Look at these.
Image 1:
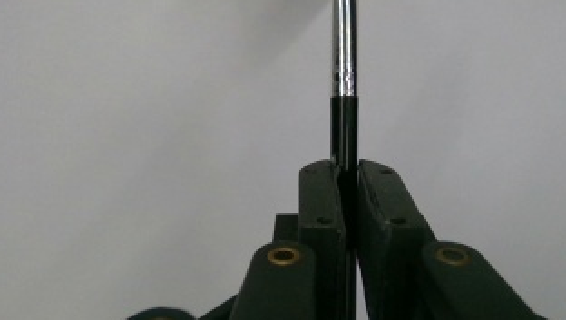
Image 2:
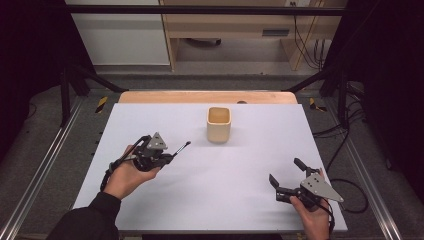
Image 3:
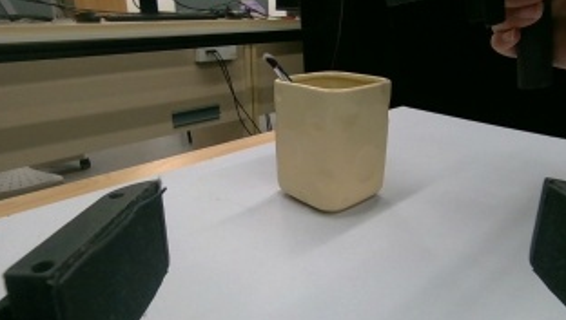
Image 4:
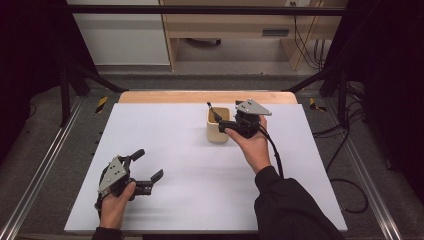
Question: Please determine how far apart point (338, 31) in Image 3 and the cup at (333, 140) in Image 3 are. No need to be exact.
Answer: Somewhere around 119 cm.

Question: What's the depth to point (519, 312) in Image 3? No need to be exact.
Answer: Roughly 22 cm.

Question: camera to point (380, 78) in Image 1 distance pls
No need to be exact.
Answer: The camera is 21 cm from point (380, 78) in Image 1.

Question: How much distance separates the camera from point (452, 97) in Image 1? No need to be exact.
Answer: It's roughly 20 cm from the lens.

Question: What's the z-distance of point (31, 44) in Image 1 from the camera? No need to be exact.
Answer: 26 cm, roughly.

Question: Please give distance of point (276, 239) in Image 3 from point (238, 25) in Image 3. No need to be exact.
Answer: The distance is about 122 cm.

